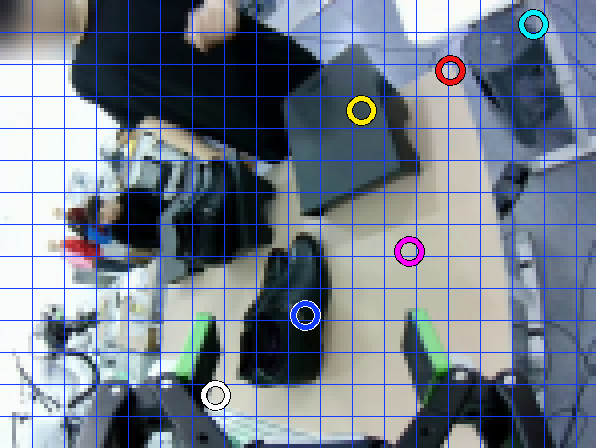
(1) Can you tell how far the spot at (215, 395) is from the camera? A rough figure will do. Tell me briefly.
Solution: It's 79 centimetres away.
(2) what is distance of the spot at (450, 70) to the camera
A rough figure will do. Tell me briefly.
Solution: 49 centimetres, roughly.
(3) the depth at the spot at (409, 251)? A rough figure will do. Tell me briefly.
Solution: 48 centimetres from the camera.
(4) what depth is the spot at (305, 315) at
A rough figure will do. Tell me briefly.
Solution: It's 54 centimetres away.
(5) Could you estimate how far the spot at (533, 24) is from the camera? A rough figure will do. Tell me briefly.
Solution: About 110 centimetres from the camera.
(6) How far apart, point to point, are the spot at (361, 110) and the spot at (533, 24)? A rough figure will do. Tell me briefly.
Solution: Somewhere around 141 centimetres.
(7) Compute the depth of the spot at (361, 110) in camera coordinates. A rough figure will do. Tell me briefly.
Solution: Maybe 51 centimetres.
